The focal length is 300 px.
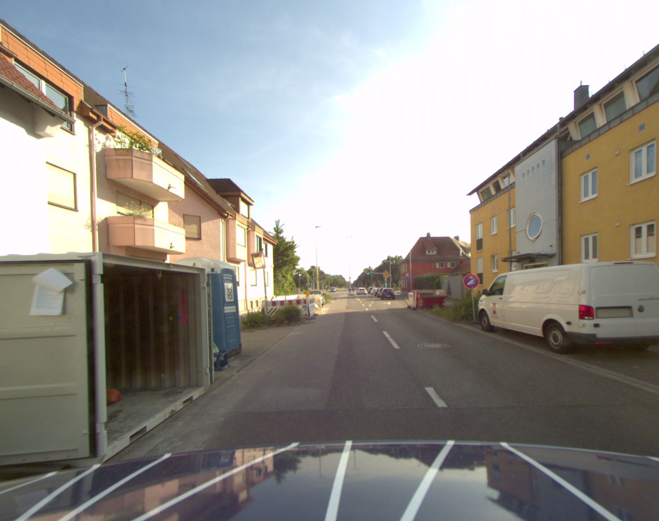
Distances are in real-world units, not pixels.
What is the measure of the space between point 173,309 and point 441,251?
171 ft

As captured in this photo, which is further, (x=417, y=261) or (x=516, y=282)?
(x=417, y=261)

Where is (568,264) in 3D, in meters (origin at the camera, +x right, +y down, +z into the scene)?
(11.53, 0.22, 13.78)

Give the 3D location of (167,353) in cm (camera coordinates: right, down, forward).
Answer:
(-239, 141, 456)

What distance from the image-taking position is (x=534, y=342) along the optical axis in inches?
312

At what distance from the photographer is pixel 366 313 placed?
61.2 ft

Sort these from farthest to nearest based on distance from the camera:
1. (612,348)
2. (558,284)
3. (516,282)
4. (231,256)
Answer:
1. (231,256)
2. (516,282)
3. (558,284)
4. (612,348)

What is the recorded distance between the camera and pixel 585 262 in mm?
12831

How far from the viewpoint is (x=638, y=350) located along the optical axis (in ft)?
16.6

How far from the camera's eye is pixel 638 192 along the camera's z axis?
10443 mm

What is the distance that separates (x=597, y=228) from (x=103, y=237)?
67.1ft

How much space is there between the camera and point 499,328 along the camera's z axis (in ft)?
27.8

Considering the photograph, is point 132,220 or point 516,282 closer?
point 516,282

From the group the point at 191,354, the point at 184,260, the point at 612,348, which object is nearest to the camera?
the point at 191,354

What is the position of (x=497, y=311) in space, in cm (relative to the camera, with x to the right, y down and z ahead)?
(504, 152, 856)

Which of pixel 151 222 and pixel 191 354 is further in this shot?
pixel 151 222

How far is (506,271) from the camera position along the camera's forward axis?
1951cm

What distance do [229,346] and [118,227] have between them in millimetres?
9392

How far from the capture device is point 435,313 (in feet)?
50.4

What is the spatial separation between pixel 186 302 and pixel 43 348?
6.64 ft

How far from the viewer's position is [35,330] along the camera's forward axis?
103 inches

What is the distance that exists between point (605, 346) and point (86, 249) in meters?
16.0

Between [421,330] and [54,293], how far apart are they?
34.3ft
